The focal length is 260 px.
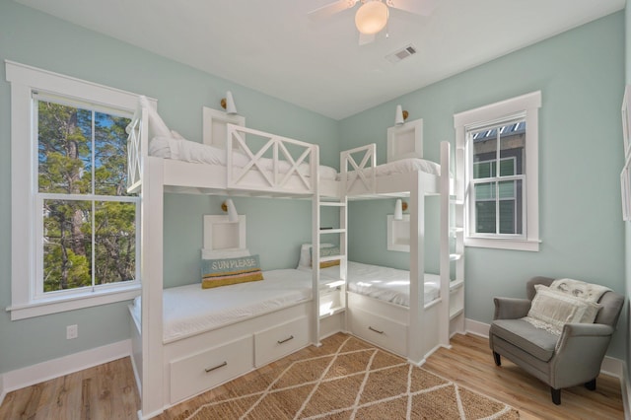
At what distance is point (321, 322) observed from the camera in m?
3.02

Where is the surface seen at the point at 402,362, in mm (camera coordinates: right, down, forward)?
(854, 1491, 2549)

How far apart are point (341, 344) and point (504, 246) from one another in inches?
83.5

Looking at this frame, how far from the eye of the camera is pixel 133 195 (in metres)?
2.83

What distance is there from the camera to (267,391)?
6.94 ft

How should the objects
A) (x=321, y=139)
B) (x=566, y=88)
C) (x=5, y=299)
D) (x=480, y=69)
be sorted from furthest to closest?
(x=321, y=139), (x=480, y=69), (x=566, y=88), (x=5, y=299)

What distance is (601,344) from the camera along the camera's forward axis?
1.97 meters

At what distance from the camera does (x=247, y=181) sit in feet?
7.63

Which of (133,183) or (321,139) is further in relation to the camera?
(321,139)

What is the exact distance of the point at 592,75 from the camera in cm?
240

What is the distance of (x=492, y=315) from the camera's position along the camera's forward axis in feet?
9.90

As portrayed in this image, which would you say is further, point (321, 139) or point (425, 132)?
point (321, 139)

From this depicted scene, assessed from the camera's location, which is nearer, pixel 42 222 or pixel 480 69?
pixel 42 222

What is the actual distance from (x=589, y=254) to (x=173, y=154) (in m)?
3.74

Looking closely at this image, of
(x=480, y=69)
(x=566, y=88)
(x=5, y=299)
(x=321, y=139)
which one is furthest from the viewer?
(x=321, y=139)

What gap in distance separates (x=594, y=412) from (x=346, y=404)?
5.85 feet

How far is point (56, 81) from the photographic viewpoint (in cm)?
233

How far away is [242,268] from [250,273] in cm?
12

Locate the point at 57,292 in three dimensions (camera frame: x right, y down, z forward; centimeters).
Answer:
(-240, 77, 242)

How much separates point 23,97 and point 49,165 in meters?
0.58

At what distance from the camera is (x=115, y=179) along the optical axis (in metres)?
2.73

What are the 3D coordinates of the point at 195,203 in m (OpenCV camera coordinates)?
(-1.43, -0.08, 3.11)

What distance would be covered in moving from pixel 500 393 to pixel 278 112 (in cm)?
403
